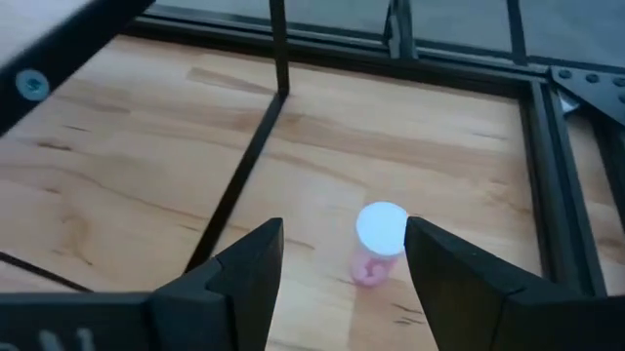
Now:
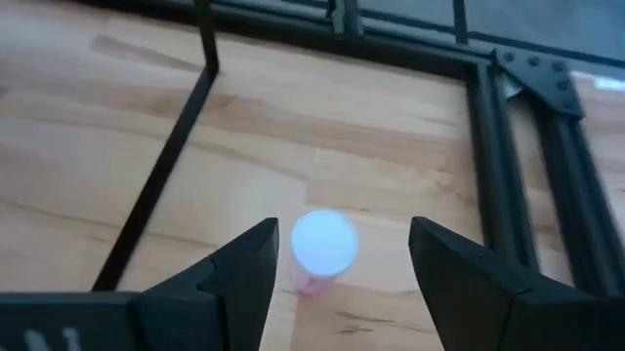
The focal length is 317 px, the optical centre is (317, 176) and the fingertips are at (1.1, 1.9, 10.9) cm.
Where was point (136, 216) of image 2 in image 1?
[220, 211]
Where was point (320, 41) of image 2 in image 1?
[379, 67]
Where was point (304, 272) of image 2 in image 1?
[363, 265]
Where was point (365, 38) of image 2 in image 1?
[420, 62]
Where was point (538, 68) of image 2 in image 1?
[597, 84]
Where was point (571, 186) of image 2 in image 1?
out of view
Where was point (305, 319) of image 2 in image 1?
[363, 308]
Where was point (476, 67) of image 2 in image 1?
[529, 85]
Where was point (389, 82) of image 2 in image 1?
[443, 101]
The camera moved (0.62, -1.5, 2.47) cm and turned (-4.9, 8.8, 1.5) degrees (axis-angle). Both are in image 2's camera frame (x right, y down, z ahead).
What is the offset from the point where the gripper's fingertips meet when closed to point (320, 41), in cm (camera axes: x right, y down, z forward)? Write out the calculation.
In image 1: (379, 67)
Lens distortion: small
With the camera's turn undone = (379, 67) rotated by (4.9, -8.8, -1.5) degrees = (328, 37)
Shift in x = 328 - 320 = 8 px, too small to triangulate
Depth ~ 25.9 cm
Right of the camera ~ 0.3 cm
Down from the camera ~ -11.2 cm
From the fingertips = (right, down, depth) - fingertips = (0.3, -11.2, 25.9) - (1.1, 1.9, 10.9) = (-0.8, -13.1, 15.0) cm
Between the fingers? no
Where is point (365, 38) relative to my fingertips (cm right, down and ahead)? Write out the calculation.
In image 1: (420, 62)
Lens distortion: small
With the camera's turn undone = (420, 62) rotated by (4.9, -8.8, -1.5) degrees = (368, 33)
Shift in y = 33 - 38 = -5 px, too small to triangulate
Depth ~ 25.3 cm
Right of the camera ~ 3.9 cm
Down from the camera ~ -11.2 cm
From the fingertips = (right, down, depth) - fingertips = (3.9, -11.2, 25.3) - (1.1, 1.9, 10.9) = (2.8, -13.1, 14.4) cm
Between the fingers? no
